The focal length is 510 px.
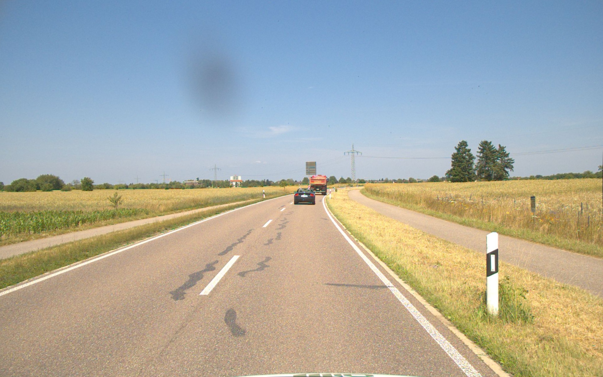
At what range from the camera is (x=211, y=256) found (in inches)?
435

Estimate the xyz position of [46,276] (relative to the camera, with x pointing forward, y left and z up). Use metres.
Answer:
(8.39, 4.30, -1.44)

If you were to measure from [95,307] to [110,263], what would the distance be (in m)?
3.89

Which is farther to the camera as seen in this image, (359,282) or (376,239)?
(376,239)

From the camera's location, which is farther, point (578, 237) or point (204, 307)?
point (578, 237)

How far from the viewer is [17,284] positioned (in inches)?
313

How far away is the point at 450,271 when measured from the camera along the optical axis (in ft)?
29.8

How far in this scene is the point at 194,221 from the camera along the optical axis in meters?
22.2

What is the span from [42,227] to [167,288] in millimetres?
17709

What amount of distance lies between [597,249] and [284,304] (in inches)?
413

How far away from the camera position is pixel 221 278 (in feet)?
27.7

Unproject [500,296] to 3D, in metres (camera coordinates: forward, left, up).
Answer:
(6.00, -2.30, -1.25)

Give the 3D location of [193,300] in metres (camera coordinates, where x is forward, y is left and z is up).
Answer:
(6.83, 1.52, -1.48)

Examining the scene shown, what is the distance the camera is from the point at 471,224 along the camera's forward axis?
23.2 m

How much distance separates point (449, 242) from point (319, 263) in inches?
278

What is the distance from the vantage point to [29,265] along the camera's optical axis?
9629 millimetres

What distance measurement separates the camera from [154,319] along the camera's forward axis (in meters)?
5.92

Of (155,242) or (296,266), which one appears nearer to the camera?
(296,266)

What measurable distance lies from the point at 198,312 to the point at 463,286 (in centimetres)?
383

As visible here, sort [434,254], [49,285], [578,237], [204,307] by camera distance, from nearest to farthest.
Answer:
[204,307] < [49,285] < [434,254] < [578,237]

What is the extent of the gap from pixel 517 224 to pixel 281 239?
38.7 feet

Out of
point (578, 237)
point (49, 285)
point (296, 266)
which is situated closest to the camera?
point (49, 285)

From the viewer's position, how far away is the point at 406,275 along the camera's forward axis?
28.9 ft
